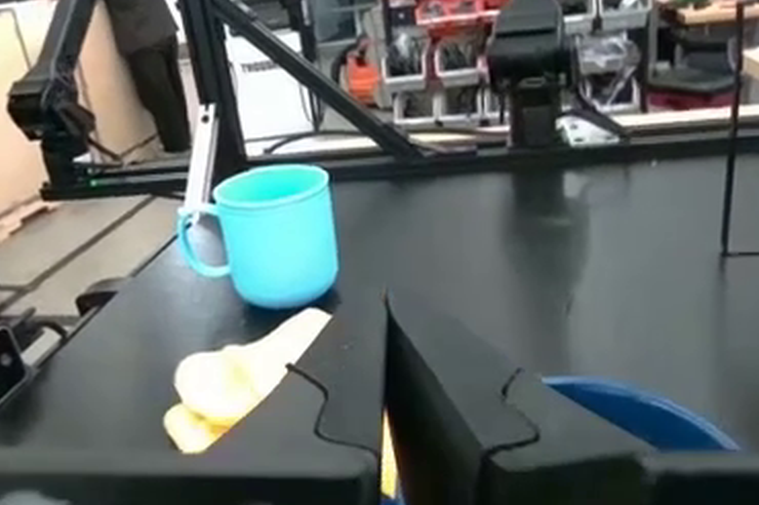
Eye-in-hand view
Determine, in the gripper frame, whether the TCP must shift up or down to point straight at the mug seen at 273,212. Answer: It's down in the gripper's frame.
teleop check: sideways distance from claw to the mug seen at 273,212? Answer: Should be 1.6 in left.
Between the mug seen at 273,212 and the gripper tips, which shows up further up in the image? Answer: In the image, the mug seen at 273,212 appears further up.
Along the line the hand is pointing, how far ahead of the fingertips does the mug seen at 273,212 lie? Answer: That'd be 13.6 in.
